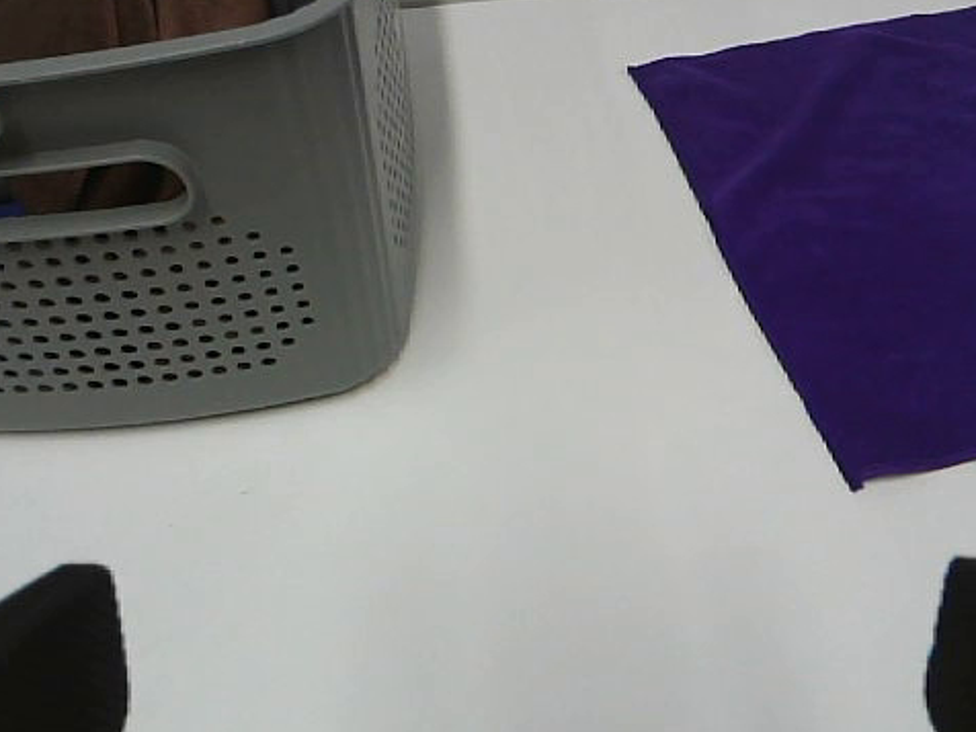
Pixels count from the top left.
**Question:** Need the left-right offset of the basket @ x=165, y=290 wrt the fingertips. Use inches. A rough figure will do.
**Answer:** 5 inches to the left

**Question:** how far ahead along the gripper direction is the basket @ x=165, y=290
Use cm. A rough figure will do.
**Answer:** 28 centimeters

